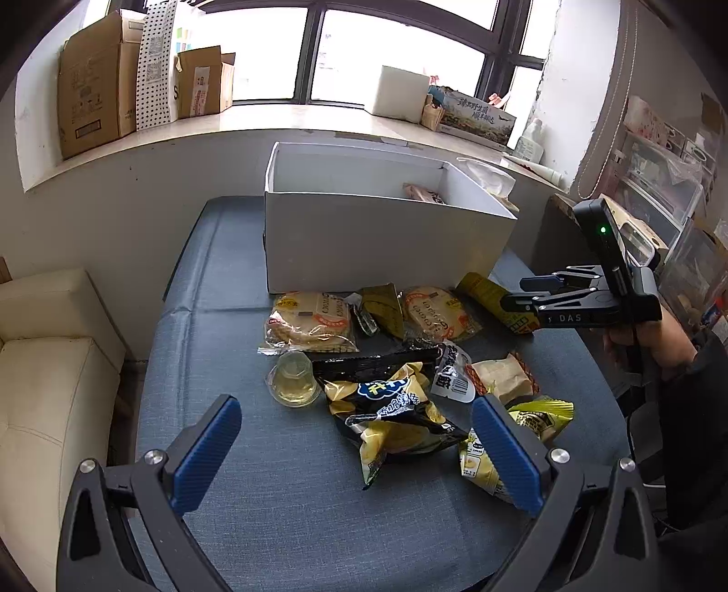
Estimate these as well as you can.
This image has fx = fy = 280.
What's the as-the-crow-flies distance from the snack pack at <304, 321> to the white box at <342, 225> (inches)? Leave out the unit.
3.8
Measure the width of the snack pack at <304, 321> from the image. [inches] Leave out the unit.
3.1
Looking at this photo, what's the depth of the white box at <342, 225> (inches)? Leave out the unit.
10.0
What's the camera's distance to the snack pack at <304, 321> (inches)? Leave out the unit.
9.7
